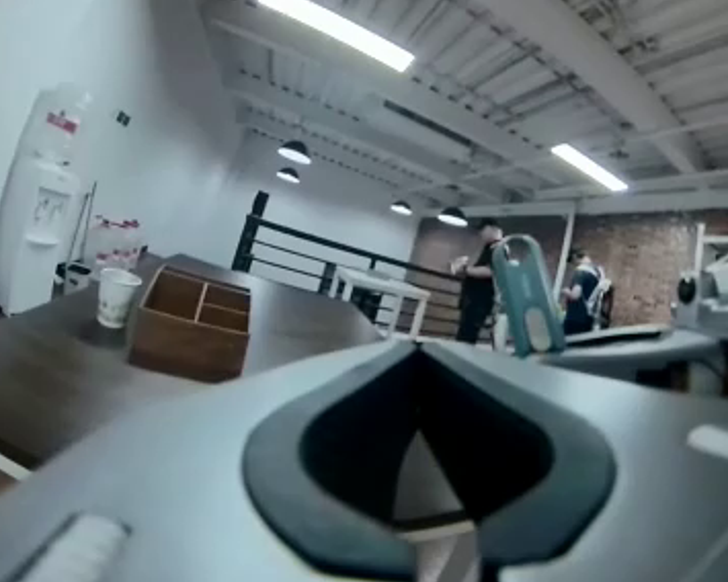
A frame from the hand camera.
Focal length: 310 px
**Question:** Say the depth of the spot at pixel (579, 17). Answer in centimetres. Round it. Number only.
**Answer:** 128

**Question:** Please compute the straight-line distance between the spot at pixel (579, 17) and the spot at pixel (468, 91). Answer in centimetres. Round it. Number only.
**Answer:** 166

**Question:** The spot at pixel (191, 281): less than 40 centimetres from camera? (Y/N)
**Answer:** N

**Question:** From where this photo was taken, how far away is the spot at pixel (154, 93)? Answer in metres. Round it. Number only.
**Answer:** 2.32

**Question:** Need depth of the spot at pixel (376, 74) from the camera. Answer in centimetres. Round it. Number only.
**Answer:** 283

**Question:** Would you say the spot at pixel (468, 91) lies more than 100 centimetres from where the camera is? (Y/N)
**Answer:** Y

